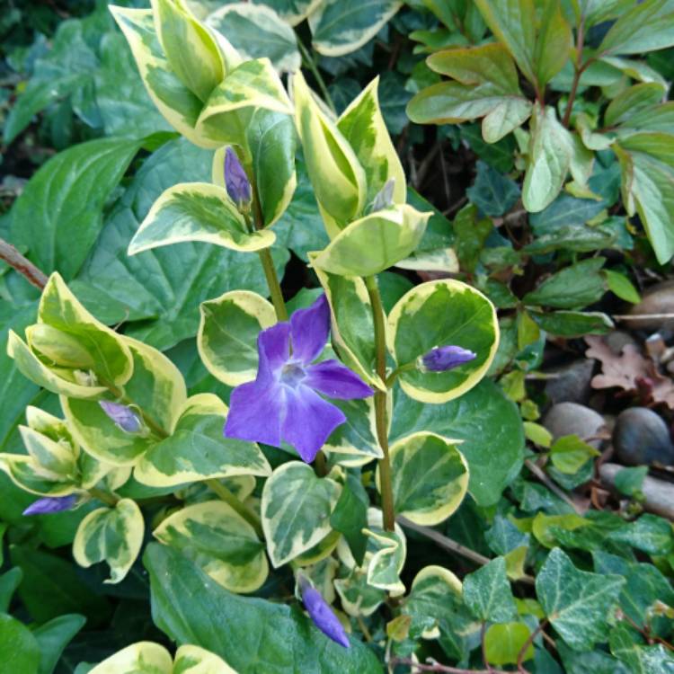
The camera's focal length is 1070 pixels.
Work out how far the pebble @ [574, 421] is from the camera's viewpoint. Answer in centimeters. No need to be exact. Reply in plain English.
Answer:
Its depth is about 46 centimeters.
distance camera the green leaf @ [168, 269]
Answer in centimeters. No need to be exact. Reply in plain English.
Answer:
44 centimeters.
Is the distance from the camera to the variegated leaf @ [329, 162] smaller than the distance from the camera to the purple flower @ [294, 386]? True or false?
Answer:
true
